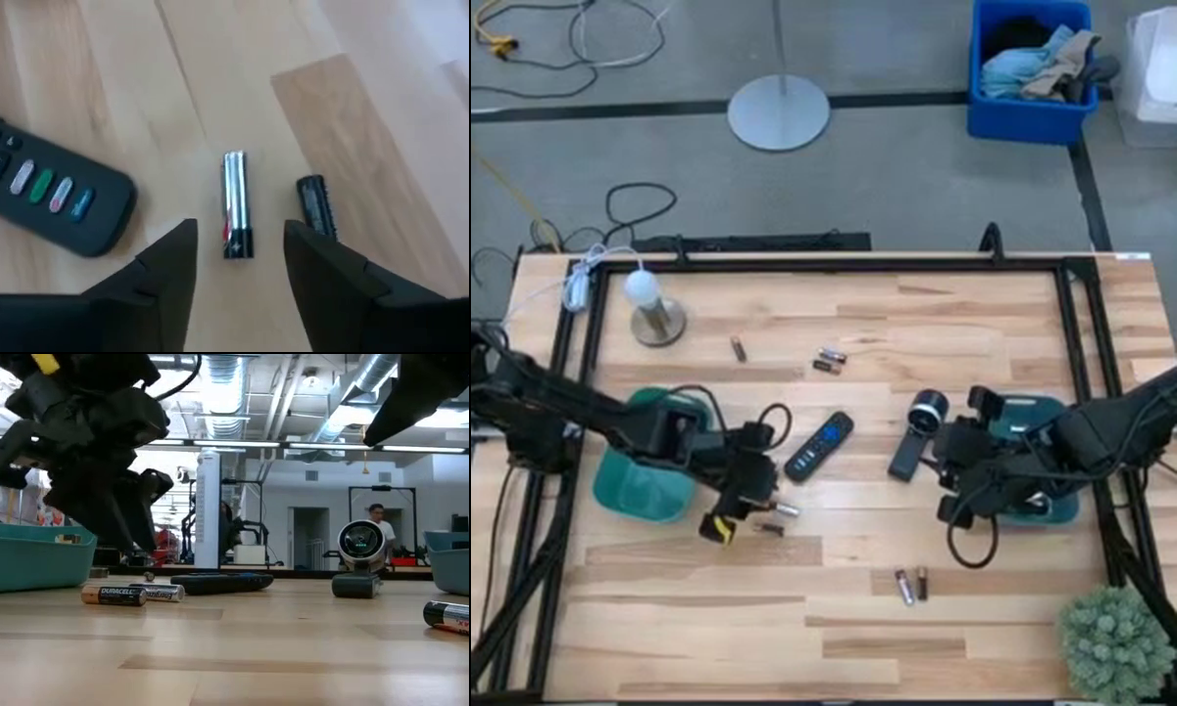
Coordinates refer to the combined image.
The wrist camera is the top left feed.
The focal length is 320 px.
Next target the remote at <7, 182>: what gripper-frame move gets the fingertips there, in mm? Roughly is fine.
103 mm to the left, 6 mm up and 35 mm forward from the fingertips.
